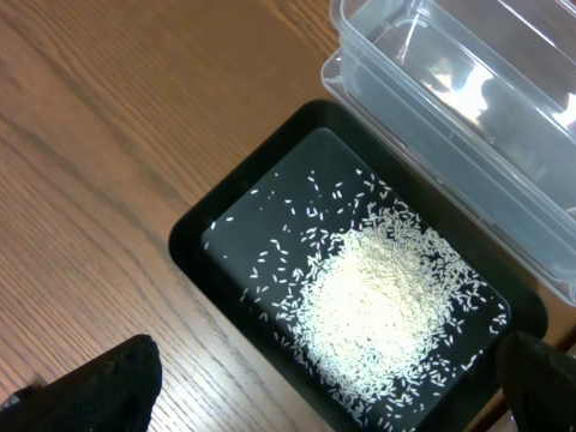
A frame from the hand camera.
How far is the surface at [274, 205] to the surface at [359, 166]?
Approximately 8.5 centimeters.
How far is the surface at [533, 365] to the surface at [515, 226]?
Approximately 27.0 centimeters.
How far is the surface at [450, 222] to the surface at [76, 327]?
Approximately 33.4 centimeters.
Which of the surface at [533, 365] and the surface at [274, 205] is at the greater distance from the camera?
I'd go with the surface at [274, 205].
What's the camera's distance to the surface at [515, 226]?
30.4 centimeters from the camera.
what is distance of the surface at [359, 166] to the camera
It's 35.2 centimeters away.
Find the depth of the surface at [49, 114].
Around 37.9 centimeters.
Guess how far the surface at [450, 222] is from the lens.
Roughly 33.4 centimeters.
